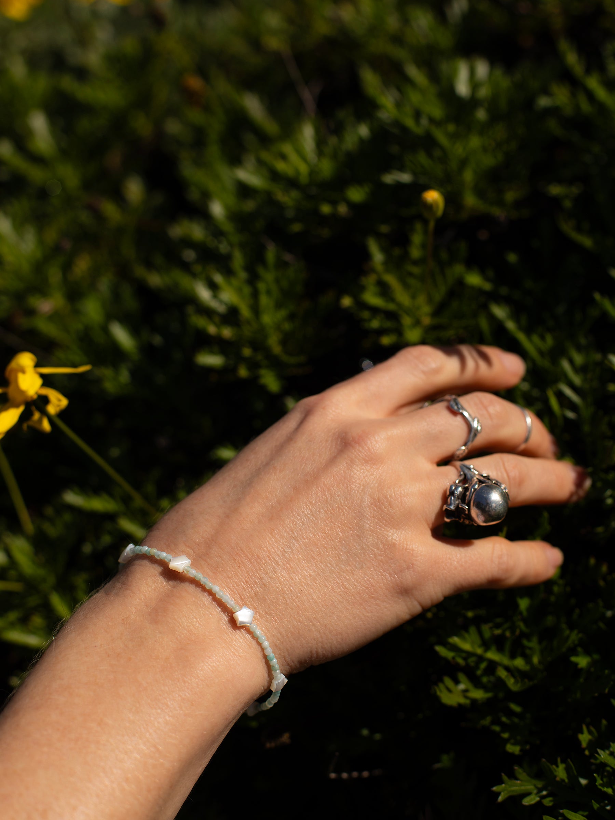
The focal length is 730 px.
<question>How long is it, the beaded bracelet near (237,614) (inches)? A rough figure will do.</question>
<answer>2</answer>
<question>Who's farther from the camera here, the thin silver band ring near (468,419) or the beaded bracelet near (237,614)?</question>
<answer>thin silver band ring</answer>
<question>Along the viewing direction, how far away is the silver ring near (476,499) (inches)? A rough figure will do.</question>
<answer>8</answer>
